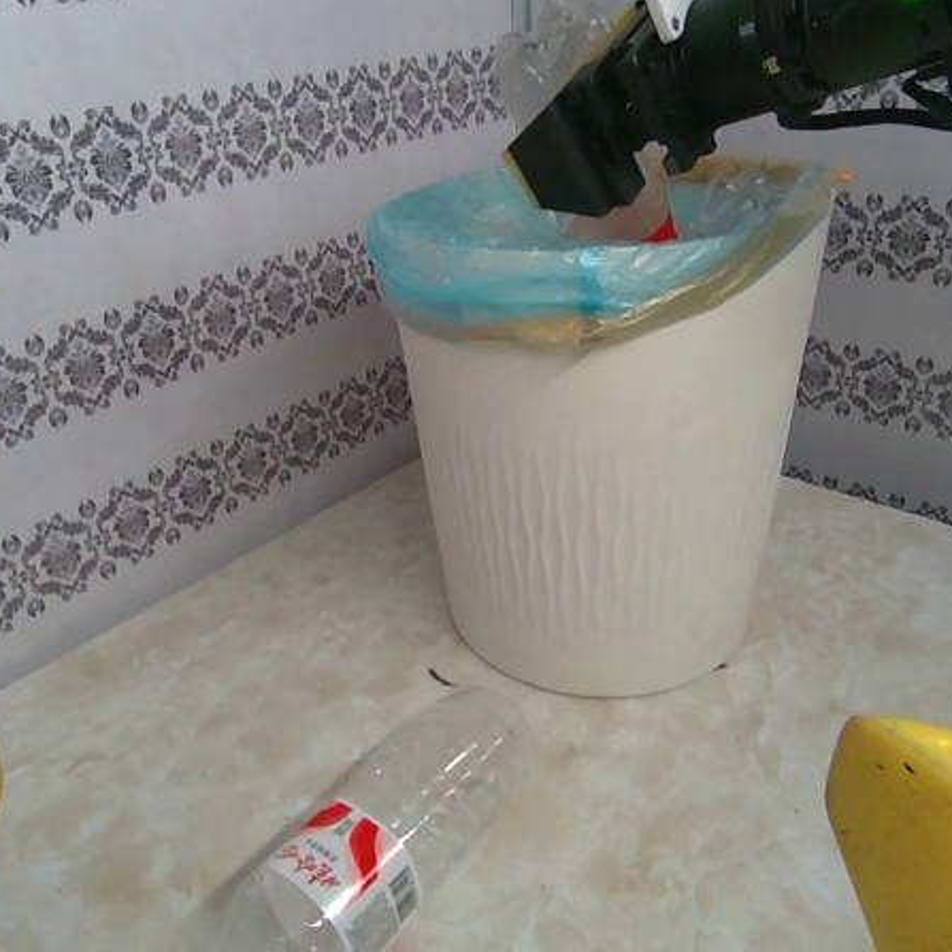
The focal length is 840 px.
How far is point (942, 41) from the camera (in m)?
0.31
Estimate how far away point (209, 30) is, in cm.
60.7
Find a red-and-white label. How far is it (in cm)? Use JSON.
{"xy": [346, 861], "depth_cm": 38.5}
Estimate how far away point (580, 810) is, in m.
0.47
